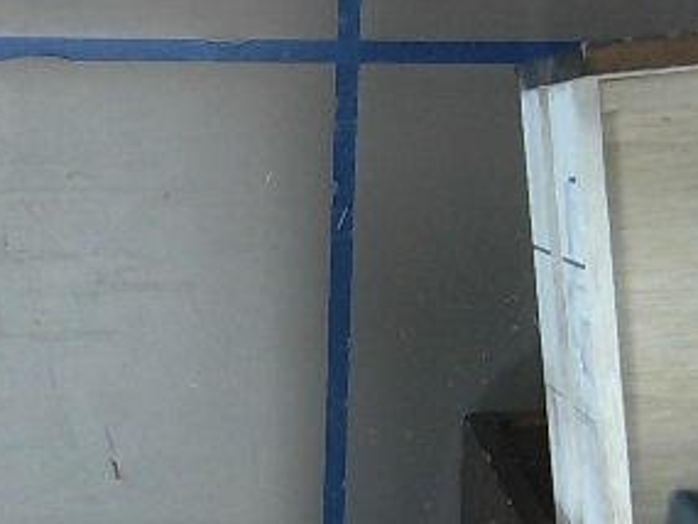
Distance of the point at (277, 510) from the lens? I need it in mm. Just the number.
539

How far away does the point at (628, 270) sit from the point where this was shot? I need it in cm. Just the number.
40.2

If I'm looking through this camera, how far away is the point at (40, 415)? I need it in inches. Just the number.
20.4

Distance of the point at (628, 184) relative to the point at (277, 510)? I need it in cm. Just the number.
23.7

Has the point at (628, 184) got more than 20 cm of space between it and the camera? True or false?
True

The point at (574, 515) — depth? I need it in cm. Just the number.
40.7

